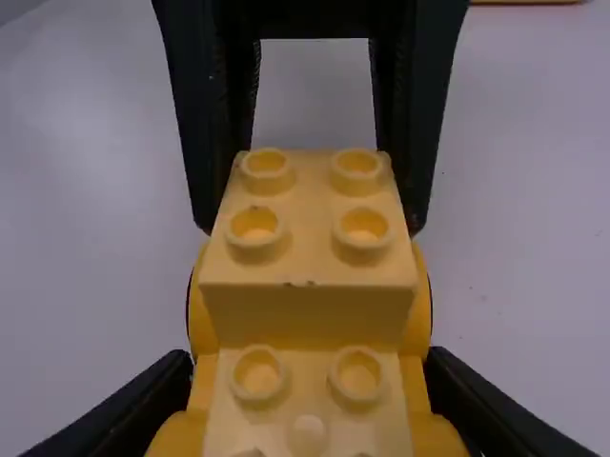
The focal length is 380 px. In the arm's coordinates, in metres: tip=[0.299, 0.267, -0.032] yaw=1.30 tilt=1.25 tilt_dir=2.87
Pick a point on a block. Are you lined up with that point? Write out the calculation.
Block: at (310, 214)
Where the gripper would land if lowered vertically: (308, 369)
Error right in the picture ≈ 0.001 m
Error up in the picture ≈ 0.008 m
Picture right, in the arm's axes = (cos(yaw), sin(yaw)) = (cos(1.30), sin(1.30)) = (0.267, 0.964)
Picture up, in the arm's axes = (-sin(yaw), cos(yaw)) = (-0.964, 0.267)
Move = error right * picture right + error up * picture up = 0.001 * (0.267, 0.964) + 0.008 * (-0.964, 0.267) = (-0.007, 0.003) m
Target = tip + move = (0.299, 0.267) + (-0.007, 0.003) = (0.292, 0.270) m
Length of the move = sqrt((-0.007)^2 + 0.003^2) = 0.008 m
Lined up (within 0.02 m)? 0.008 < 0.02, so yes
